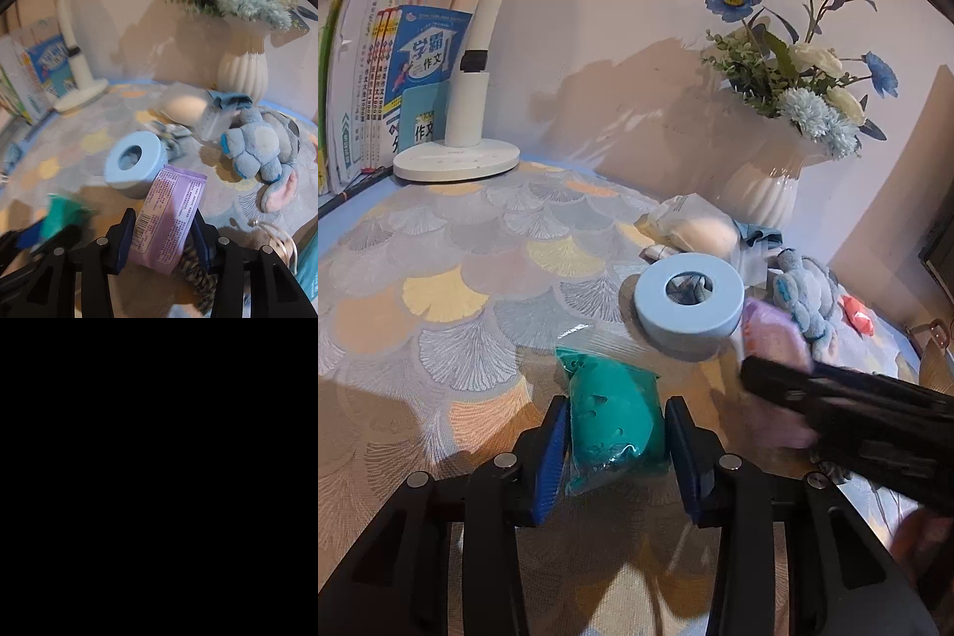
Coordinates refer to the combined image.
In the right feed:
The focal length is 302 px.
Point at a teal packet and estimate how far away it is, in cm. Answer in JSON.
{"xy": [615, 421], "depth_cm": 10.0}
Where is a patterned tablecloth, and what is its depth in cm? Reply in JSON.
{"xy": [434, 312], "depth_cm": 14.2}
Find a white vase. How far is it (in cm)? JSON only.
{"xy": [763, 188], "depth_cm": 27.8}
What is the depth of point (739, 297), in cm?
17.7
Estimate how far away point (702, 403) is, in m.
0.161
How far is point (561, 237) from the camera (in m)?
0.222
